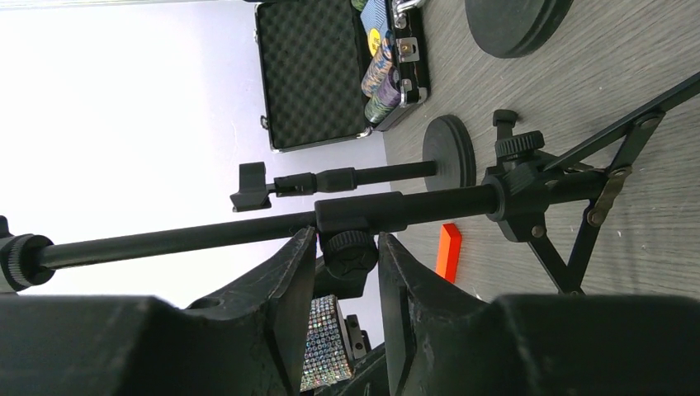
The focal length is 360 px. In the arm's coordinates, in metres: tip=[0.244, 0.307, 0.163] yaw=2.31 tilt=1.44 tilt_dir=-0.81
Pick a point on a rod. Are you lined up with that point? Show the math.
Rod: pixel (205, 237)
Where the gripper would land, going straight down: (344, 239)
Gap right in the picture ≈ -0.014 m
Gap up in the picture ≈ -0.009 m
Picture right, in the arm's axes = (cos(yaw), sin(yaw)) = (cos(2.31), sin(2.31)) = (-0.674, 0.739)
Picture up, in the arm's axes = (-sin(yaw), cos(yaw)) = (-0.739, -0.674)
Move = gap right * picture right + gap up * picture up = -0.014 * (-0.674, 0.739) + (-0.009) * (-0.739, -0.674) = (0.016, -0.004) m
New position = tip + move = (0.244, 0.307) + (0.016, -0.004) = (0.260, 0.303) m
Length of the move = sqrt(0.016^2 + (-0.004)^2) = 0.016 m
Lined up (within 0.02 m)? 0.016 < 0.02, so yes
